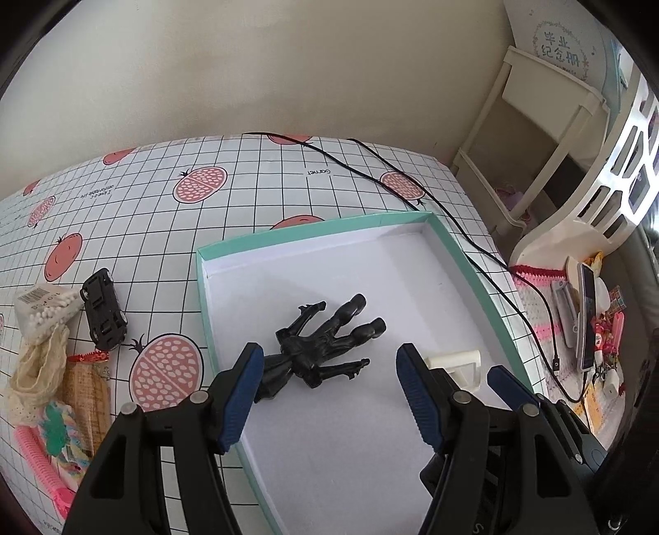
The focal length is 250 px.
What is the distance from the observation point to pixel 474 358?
0.536 feet

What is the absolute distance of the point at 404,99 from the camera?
0.35 meters

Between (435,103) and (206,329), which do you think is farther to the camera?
(435,103)

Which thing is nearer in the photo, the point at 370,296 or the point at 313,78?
the point at 370,296

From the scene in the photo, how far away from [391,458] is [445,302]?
148 mm

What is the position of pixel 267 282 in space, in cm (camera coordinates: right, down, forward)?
(-4.9, -0.1, 20.0)

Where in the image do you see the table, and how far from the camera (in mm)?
(144, 206), 222 mm

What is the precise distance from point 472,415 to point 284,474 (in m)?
0.13

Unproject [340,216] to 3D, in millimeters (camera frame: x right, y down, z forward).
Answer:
(13, -71, 259)

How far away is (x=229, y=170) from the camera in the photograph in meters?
0.27

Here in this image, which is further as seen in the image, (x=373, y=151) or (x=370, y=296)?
(x=373, y=151)

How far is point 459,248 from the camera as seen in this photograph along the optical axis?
8.82 inches

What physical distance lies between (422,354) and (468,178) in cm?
40.6

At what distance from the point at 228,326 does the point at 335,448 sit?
116 mm

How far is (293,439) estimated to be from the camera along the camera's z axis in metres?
0.14

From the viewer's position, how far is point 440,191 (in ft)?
1.08

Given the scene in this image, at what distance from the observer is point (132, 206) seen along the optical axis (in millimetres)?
219

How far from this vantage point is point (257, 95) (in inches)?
12.77
